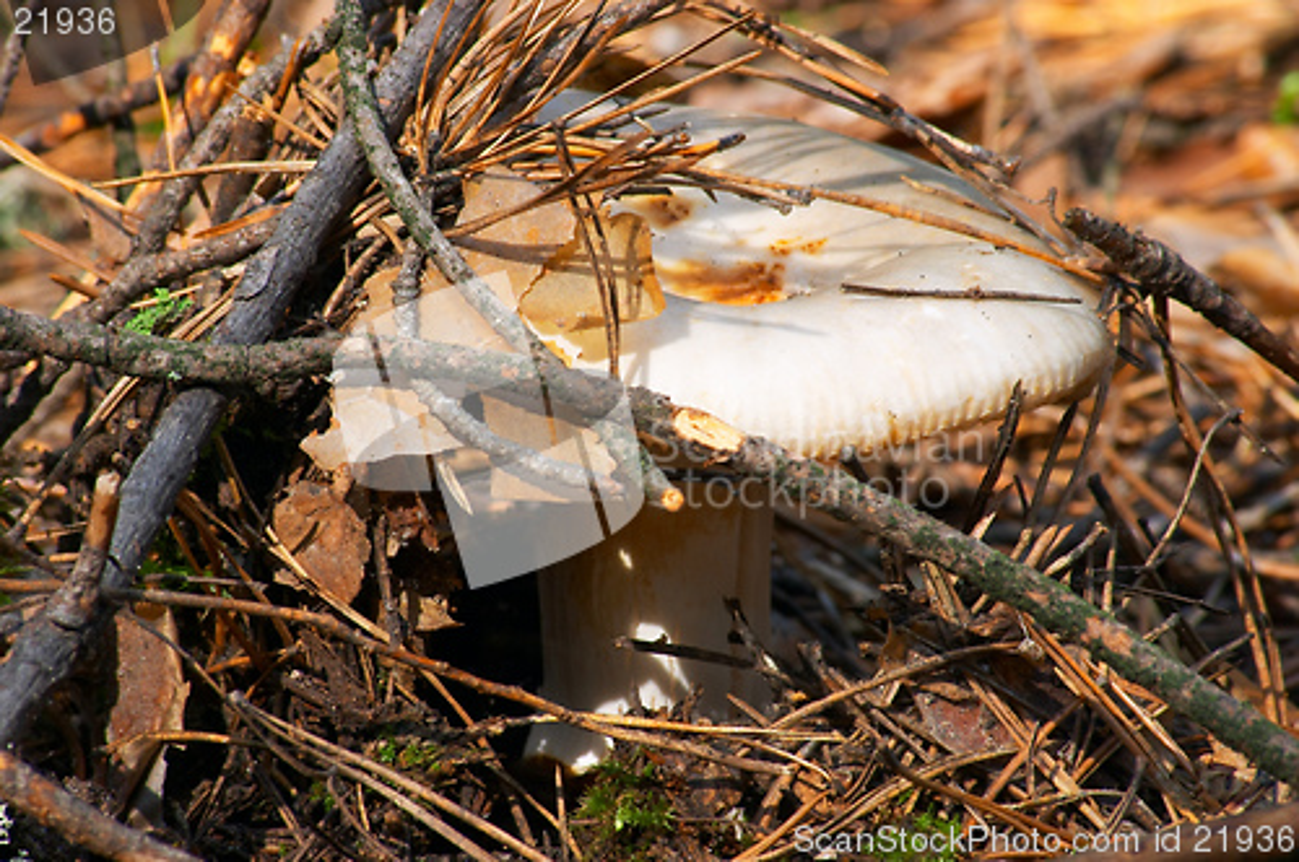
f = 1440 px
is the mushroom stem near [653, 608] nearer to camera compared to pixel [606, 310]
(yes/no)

No.

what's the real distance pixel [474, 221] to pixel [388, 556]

Approximately 46 mm.

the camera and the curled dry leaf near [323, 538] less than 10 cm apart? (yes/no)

No.

